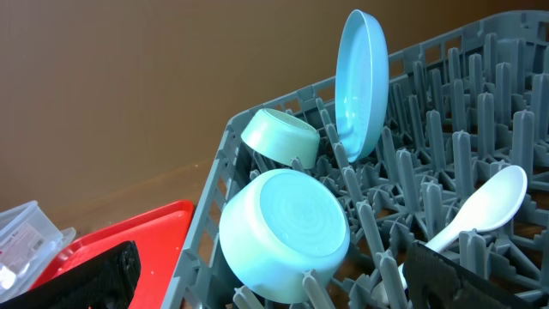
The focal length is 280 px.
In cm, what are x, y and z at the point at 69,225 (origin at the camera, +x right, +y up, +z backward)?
(-48.7, -17.2, -66.4)

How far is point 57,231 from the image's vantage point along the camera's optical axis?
22.95 inches

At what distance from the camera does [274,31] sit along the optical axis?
1.779 ft

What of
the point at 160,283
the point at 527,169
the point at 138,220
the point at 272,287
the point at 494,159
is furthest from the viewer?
the point at 138,220

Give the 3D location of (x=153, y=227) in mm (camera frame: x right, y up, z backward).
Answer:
(-213, -132, -501)

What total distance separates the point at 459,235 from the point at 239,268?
0.159 meters

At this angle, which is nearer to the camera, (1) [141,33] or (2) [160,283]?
(2) [160,283]

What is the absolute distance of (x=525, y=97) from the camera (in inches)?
14.39

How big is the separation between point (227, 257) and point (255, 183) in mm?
65

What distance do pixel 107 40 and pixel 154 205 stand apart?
0.343m

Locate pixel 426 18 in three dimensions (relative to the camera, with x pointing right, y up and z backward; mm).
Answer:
(300, 262, -534)

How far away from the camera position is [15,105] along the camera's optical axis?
0.610 m

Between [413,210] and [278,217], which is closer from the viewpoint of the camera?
[278,217]

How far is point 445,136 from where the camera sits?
1.265 ft

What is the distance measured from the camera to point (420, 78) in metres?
0.451

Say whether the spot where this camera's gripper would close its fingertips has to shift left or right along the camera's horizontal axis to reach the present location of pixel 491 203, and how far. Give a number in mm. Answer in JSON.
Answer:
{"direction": "right", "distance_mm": 145}

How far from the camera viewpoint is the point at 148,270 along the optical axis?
0.405m

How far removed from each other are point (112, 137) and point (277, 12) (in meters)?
0.466

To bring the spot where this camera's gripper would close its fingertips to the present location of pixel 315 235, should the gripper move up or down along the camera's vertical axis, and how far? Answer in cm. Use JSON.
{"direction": "down", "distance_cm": 3.2}

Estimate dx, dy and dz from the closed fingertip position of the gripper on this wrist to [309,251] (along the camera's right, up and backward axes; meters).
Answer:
(0.029, -0.040, -0.118)

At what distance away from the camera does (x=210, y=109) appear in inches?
24.40

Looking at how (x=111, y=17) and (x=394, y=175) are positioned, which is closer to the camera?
(x=394, y=175)

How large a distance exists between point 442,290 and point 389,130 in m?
0.251

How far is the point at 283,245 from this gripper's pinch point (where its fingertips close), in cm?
11.8

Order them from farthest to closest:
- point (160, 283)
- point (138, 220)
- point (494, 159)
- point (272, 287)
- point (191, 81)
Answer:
point (191, 81) → point (138, 220) → point (160, 283) → point (494, 159) → point (272, 287)

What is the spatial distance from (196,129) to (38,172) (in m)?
0.437

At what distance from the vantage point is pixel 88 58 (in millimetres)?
564
